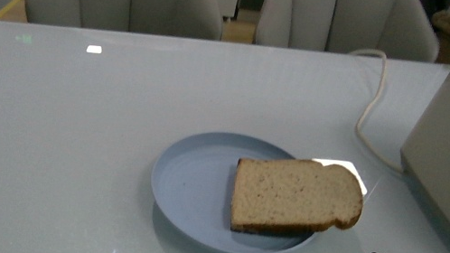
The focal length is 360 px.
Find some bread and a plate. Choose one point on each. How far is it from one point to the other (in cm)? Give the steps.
Bread: at (281, 196), depth ≈ 38.7 cm
Plate: at (195, 171), depth ≈ 45.2 cm
Offset in the image plane ≈ 9.3 cm
Depth offset = 45.2 - 38.7 = 6.5 cm
Straight-line distance = sqrt(offset in the image plane^2 + depth offset^2) = sqrt(9.3^2 + 6.5^2) = 11.3 cm
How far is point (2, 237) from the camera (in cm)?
35.8
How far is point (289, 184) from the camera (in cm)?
39.8
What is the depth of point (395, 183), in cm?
47.8
